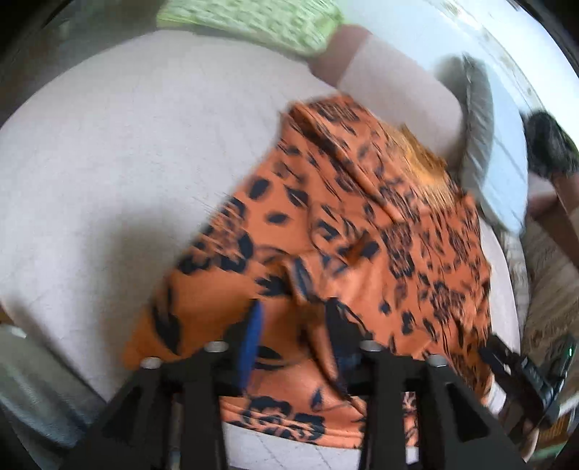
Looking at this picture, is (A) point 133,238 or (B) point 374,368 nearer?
(B) point 374,368

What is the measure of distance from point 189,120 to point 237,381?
0.959 feet

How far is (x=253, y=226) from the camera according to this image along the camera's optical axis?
0.673 feet

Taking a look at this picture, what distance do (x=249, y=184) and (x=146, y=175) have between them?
0.110 meters

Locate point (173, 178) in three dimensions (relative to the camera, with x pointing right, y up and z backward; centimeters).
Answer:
(-11.7, 6.7, -19.6)

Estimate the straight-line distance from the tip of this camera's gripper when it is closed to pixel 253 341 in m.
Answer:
0.044

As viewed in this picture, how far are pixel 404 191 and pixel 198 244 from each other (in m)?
0.327

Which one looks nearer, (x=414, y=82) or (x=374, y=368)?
(x=374, y=368)

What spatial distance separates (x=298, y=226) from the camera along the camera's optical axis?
22.6 centimetres

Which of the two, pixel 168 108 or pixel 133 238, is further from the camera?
pixel 168 108

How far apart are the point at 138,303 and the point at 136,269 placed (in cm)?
2.9

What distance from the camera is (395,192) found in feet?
1.059

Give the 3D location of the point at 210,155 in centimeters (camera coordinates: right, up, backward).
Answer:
(-8.9, 10.1, -22.6)

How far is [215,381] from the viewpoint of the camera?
62 millimetres

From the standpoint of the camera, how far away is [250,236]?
0.199 meters

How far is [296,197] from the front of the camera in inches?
9.52

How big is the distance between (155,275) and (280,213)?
133mm

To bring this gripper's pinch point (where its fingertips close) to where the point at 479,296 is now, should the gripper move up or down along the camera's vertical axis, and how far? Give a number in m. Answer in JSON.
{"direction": "down", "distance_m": 0.070}

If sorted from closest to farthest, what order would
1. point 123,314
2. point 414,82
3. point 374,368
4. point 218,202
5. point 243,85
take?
point 374,368
point 123,314
point 218,202
point 243,85
point 414,82

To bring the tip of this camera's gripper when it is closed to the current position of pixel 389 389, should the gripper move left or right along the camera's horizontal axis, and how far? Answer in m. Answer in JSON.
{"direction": "right", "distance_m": 0.030}

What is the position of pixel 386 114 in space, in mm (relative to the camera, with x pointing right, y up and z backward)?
(264, 362, -500)

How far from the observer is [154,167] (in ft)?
0.622

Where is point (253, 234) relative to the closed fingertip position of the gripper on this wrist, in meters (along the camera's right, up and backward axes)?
(-0.033, 0.045, -0.071)

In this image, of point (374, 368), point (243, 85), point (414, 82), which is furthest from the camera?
point (414, 82)

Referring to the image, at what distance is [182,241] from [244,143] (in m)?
0.149

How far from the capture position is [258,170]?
9.43 inches

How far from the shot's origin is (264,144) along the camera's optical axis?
0.870ft
